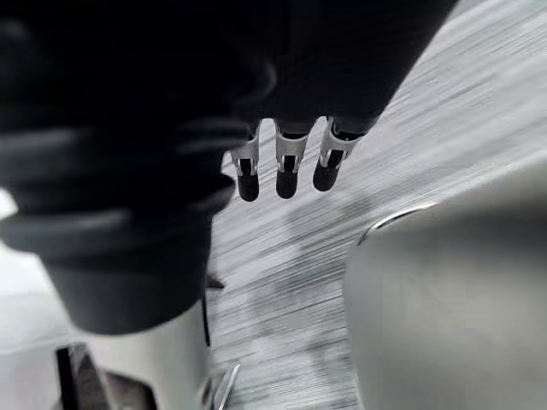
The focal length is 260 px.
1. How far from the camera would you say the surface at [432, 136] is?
Approx. 20.0 inches
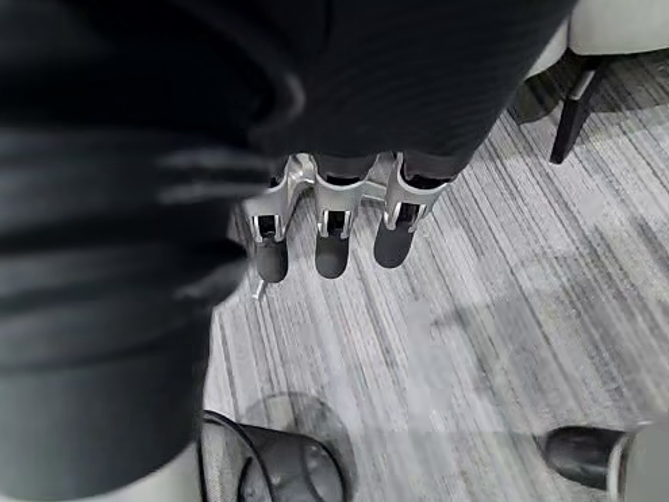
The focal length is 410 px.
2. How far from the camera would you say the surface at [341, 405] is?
Approx. 24.7 inches
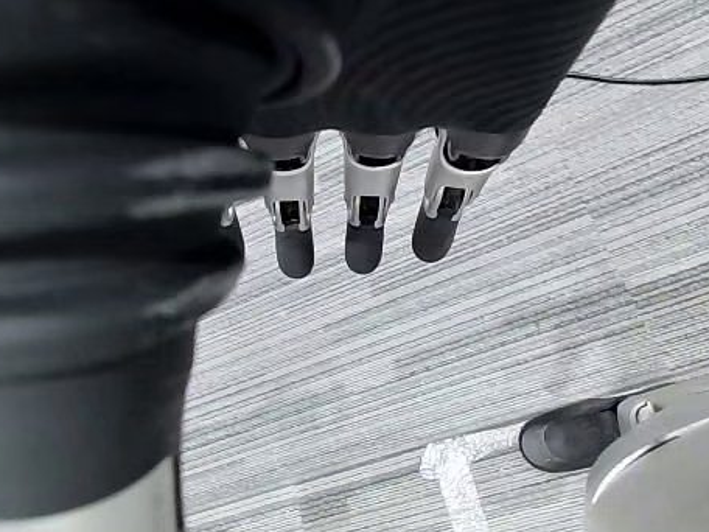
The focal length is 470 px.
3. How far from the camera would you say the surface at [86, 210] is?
Approx. 1.7 inches
